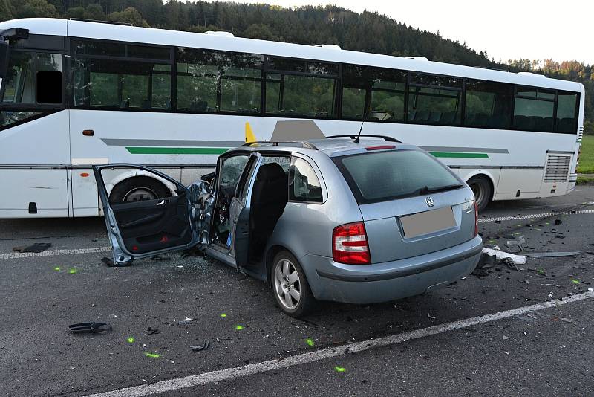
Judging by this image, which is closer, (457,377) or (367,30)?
(457,377)

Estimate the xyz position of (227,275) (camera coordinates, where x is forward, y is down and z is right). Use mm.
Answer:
(5586, 911, -823)

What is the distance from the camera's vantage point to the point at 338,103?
29.6 ft

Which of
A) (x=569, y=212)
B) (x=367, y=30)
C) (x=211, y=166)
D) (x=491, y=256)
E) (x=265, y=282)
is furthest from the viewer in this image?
(x=367, y=30)

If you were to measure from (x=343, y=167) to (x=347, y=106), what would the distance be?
5298 millimetres

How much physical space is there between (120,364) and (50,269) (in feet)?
9.13

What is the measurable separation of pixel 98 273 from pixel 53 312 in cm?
118

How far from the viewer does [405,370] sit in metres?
3.41

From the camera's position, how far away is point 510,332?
4.05 metres

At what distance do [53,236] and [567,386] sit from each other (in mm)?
7031

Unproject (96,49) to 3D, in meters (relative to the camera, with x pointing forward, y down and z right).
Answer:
(7.20, -2.28, -3.07)

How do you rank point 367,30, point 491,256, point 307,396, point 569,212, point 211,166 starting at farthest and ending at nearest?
point 367,30 > point 569,212 > point 211,166 > point 491,256 > point 307,396

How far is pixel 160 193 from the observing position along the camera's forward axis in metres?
7.73

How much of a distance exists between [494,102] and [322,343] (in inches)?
333

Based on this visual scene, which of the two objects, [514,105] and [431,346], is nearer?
[431,346]

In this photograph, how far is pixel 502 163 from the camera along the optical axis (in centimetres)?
1041

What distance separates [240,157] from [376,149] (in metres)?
1.77

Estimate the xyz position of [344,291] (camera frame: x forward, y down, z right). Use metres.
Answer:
(3.75, 0.74, 0.38)

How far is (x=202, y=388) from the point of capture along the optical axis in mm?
3160

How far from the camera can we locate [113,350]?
3689 millimetres

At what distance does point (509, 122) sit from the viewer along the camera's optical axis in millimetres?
10570

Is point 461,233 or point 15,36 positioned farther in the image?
point 15,36

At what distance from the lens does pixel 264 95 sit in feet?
27.4
